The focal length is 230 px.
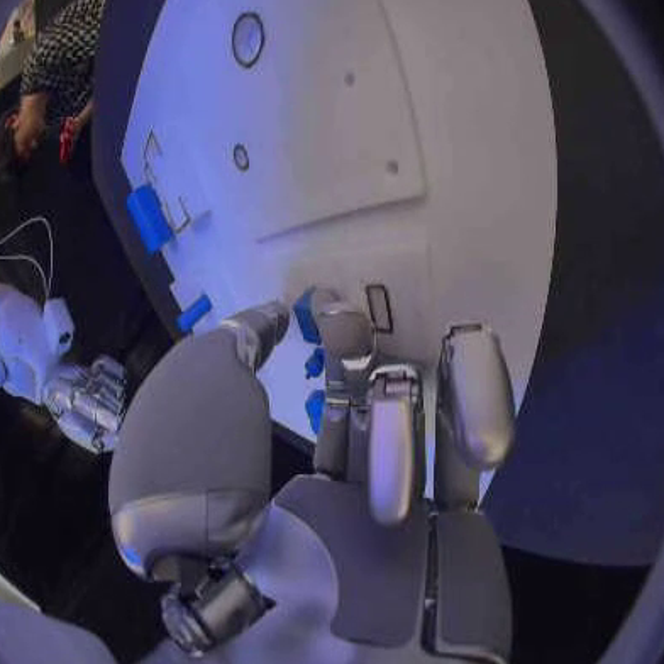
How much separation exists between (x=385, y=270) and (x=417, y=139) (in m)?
0.050

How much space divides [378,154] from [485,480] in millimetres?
199

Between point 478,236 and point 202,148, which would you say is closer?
point 478,236

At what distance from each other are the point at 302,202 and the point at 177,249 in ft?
0.653

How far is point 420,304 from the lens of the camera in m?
0.109

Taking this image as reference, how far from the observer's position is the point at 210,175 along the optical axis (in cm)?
13.5

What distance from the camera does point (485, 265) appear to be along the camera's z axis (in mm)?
86

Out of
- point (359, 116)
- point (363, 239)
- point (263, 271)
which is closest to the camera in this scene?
point (359, 116)

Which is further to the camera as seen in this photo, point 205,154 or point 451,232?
point 205,154

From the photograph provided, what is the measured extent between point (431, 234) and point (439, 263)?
0.036 feet

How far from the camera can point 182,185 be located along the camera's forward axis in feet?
0.457

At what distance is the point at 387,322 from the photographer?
12.3 cm

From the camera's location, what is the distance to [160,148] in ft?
0.422

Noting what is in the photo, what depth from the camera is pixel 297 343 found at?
19.2 centimetres

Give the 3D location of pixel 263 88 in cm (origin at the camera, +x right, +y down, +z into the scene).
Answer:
(-3.0, -9.5, 8.6)

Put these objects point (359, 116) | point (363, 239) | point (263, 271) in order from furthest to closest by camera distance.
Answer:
point (263, 271), point (363, 239), point (359, 116)

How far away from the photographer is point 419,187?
0.081 m

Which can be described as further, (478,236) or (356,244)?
(356,244)

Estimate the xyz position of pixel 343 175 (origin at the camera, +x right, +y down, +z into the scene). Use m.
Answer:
(0.006, -0.054, 0.093)

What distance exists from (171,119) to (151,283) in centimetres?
37.6

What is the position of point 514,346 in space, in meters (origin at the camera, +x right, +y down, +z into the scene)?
(0.088, 0.004, 0.094)

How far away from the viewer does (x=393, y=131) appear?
75 mm
